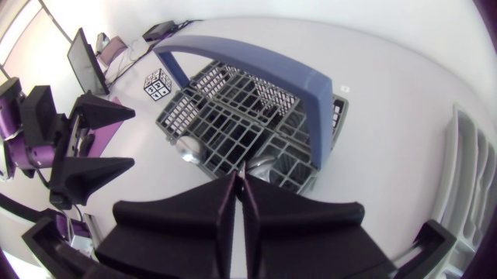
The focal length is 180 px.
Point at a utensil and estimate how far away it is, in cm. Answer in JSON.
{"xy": [190, 148], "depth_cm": 16.7}
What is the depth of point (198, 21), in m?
0.751
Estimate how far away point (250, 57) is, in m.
0.094
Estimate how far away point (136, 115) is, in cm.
49.0
